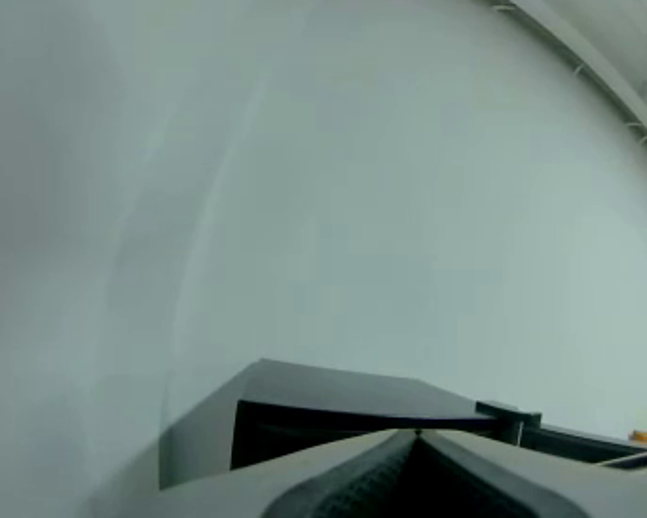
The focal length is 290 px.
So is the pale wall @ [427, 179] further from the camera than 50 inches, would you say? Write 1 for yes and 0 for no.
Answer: 0
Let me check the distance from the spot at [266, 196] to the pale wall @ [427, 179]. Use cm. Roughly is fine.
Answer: About 43 centimeters apart.
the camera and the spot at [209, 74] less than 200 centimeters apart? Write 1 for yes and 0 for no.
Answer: 1
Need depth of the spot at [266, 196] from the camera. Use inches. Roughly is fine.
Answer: The depth is 26 inches.
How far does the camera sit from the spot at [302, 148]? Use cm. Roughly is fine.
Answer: Its depth is about 70 centimeters.
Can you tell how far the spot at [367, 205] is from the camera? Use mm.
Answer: The spot at [367, 205] sits about 697 millimeters away.
